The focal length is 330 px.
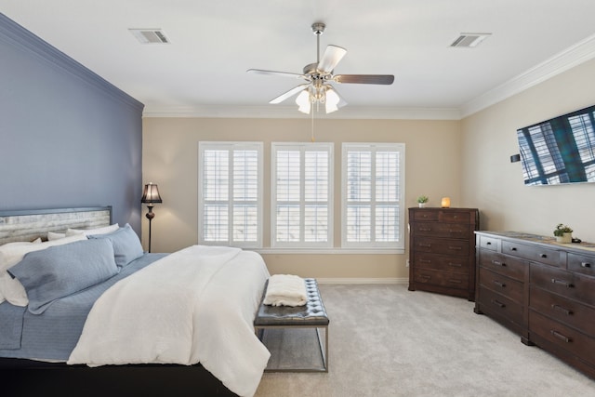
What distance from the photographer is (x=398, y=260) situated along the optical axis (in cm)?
534

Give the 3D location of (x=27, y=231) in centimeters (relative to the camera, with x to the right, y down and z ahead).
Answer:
(-242, 29, 294)

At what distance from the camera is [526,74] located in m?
3.75

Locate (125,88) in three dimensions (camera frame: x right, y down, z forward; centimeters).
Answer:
(-232, -147, 441)

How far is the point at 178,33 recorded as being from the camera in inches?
115

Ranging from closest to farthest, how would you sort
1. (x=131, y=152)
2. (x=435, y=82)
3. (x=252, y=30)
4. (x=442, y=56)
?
(x=252, y=30) → (x=442, y=56) → (x=435, y=82) → (x=131, y=152)

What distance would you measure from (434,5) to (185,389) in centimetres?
327

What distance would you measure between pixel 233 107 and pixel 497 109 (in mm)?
3790

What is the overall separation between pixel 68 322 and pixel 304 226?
3530 mm

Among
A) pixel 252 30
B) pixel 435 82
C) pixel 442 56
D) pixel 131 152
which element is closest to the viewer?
pixel 252 30

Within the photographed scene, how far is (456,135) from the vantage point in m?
5.37

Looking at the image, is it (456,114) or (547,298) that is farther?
(456,114)

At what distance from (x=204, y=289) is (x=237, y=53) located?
231 centimetres

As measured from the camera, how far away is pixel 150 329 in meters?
2.20

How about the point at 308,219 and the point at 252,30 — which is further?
the point at 308,219

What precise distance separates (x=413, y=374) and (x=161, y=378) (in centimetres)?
190

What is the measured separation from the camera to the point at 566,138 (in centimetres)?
318

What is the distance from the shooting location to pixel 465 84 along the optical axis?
165 inches

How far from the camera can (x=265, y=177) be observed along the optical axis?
5.29 metres

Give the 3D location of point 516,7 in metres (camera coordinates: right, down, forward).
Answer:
(1.66, -1.44, 2.48)

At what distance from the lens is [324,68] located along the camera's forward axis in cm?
256

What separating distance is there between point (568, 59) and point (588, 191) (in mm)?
1323

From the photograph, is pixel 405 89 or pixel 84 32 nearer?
pixel 84 32
